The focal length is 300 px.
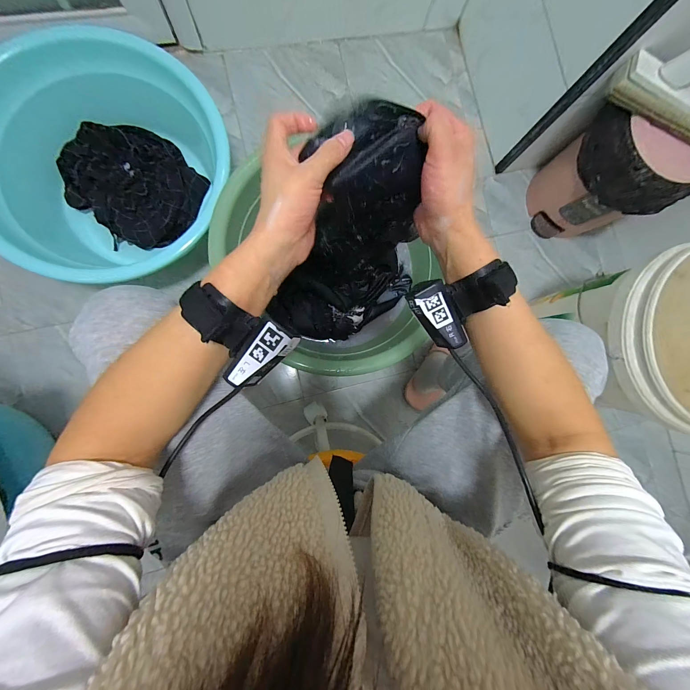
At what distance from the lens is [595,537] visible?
0.652ft

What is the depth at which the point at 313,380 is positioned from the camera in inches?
29.77

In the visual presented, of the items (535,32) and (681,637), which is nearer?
(681,637)

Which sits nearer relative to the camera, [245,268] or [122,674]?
[122,674]

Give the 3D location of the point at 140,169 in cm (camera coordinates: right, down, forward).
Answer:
(-46.7, -40.0, 67.4)

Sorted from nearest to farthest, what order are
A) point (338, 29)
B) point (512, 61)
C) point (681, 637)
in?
point (681, 637) → point (512, 61) → point (338, 29)

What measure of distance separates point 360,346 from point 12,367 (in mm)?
806

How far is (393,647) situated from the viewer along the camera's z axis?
168 millimetres

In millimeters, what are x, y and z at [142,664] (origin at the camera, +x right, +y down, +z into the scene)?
(-94, 149, 138)

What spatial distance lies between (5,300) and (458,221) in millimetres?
982

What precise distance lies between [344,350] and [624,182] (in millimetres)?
672

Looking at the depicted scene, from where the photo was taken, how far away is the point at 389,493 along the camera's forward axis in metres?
0.27

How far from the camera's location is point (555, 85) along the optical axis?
625 mm

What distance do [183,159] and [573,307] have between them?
93.5 cm

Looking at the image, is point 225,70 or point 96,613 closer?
point 96,613

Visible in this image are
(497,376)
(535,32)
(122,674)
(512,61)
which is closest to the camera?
(122,674)

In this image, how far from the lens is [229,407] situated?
0.34 m

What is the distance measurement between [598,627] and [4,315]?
1.08 metres

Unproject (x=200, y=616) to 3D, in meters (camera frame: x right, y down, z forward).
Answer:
(-0.078, 0.147, 0.160)

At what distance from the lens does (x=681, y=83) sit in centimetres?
50.4

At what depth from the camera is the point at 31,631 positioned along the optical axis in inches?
5.64

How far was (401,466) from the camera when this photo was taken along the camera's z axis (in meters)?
0.43

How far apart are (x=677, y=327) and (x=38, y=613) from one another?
1.01 metres
